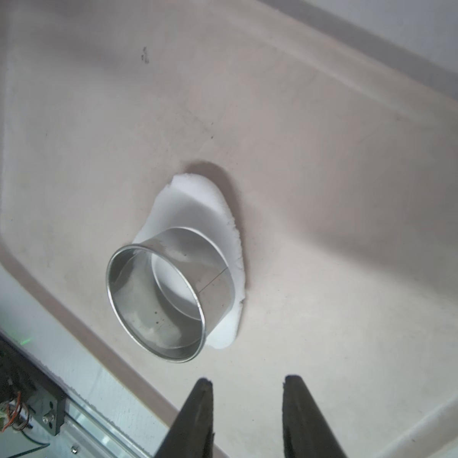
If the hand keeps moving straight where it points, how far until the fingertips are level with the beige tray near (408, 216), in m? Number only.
0.050
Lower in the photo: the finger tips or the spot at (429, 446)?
the spot at (429, 446)
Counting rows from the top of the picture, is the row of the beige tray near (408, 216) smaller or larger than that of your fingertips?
smaller
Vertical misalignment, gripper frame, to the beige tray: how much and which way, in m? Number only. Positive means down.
-0.042
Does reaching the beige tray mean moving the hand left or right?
right
